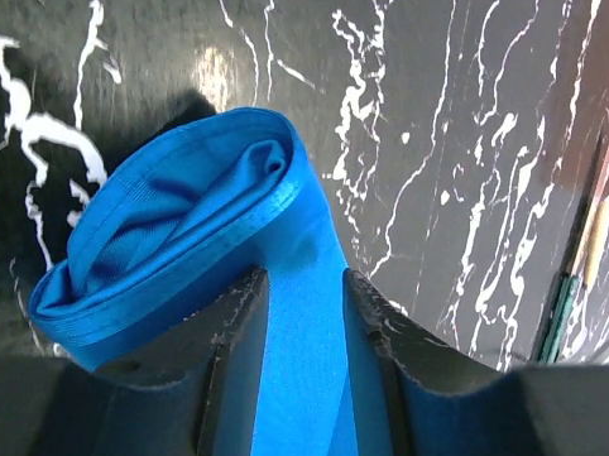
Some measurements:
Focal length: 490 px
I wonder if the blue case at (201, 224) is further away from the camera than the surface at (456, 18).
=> No
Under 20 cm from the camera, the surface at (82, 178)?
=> Yes
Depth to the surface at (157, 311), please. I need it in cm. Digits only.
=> 12.4
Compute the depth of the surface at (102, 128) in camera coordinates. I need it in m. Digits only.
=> 0.119
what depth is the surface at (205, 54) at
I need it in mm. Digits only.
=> 130
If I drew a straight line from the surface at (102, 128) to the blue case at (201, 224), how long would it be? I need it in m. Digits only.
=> 0.033
